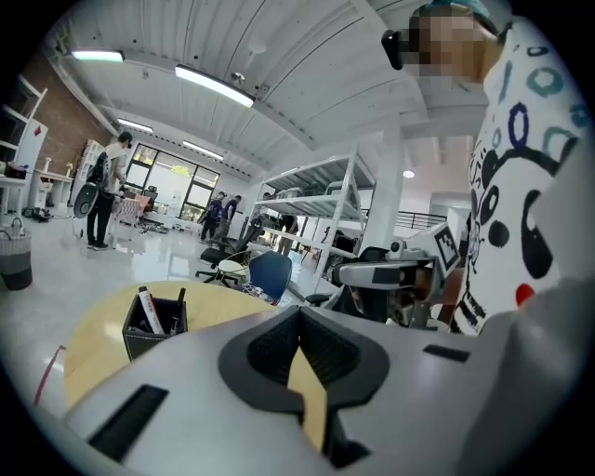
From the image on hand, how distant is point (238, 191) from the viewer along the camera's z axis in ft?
16.211

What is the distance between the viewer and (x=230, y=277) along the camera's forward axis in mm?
2034

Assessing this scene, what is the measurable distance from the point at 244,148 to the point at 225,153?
954 mm

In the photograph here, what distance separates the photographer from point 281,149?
3.103 m

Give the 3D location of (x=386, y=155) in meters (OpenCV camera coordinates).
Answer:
(1.026, -0.928, 1.319)

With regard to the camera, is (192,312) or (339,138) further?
(339,138)

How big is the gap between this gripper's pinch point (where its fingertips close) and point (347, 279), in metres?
0.071

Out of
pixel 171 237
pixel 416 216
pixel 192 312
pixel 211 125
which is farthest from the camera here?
pixel 416 216

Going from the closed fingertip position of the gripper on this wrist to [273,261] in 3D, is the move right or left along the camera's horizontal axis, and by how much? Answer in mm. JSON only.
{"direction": "left", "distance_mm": 233}

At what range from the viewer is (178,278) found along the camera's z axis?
167.5 centimetres

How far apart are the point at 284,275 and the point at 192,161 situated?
5403 mm

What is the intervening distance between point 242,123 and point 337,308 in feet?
11.935

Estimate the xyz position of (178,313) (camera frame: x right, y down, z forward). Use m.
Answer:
(-0.209, 0.136, 0.184)

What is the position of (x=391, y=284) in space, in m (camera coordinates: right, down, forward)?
(0.112, 0.057, 0.142)

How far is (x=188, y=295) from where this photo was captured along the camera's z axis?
1.293 ft

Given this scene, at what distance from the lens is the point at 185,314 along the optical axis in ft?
0.594

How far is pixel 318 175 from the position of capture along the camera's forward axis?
1756mm

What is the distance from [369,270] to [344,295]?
1.169 m

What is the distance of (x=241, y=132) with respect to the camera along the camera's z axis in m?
2.728

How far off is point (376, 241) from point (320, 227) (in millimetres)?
7319

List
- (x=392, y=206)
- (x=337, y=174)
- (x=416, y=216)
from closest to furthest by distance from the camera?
(x=392, y=206), (x=337, y=174), (x=416, y=216)

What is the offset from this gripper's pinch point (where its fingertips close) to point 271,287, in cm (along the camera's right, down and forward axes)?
(-24.6, 42.2, 113.1)

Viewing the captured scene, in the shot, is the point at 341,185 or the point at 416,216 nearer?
the point at 341,185

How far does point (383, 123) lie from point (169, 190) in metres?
6.132

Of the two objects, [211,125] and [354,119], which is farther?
[211,125]

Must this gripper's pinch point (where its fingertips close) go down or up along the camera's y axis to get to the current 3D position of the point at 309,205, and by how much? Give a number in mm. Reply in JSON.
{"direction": "up", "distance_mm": 436}

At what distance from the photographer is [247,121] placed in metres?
2.306
